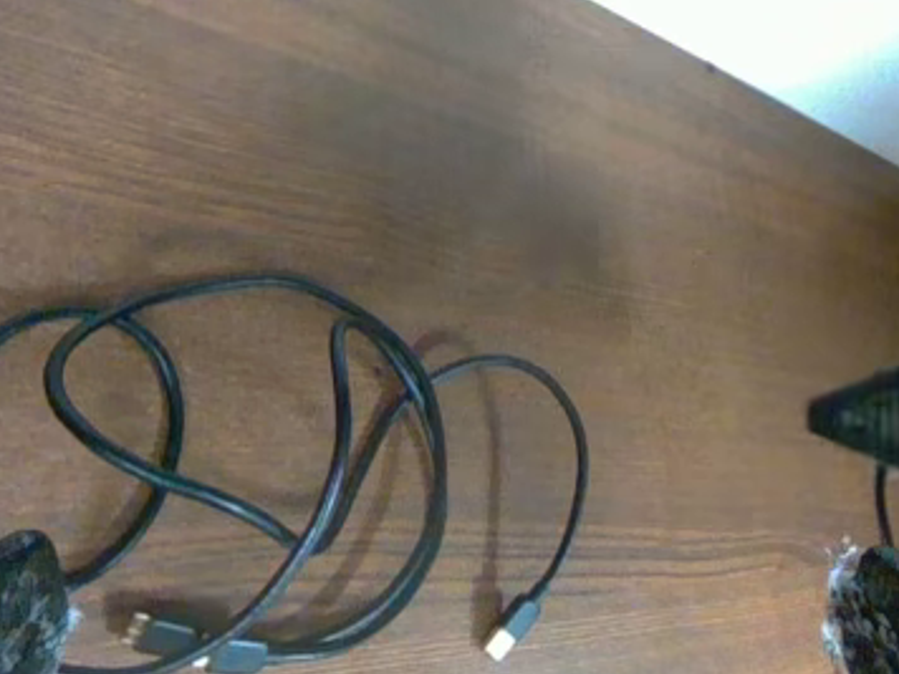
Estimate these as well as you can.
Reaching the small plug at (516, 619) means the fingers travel 2 cm right, 24 cm down and 22 cm forward.
